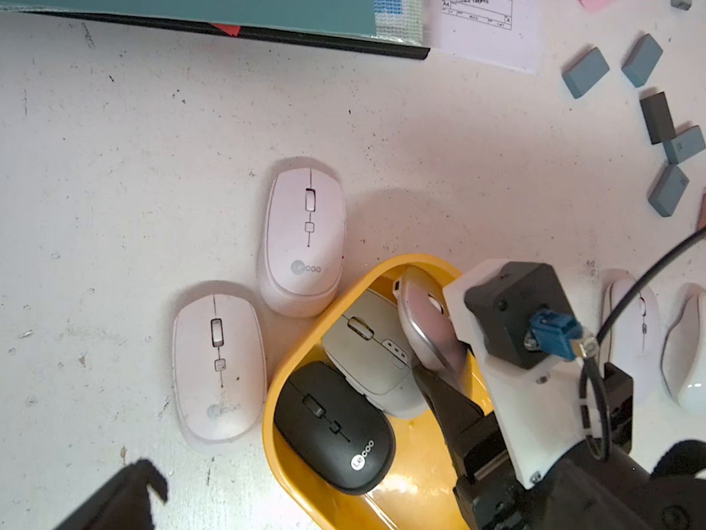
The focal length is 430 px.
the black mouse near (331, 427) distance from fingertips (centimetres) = 21.3
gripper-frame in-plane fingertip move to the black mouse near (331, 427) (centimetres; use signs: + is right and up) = -1.1, -14.9
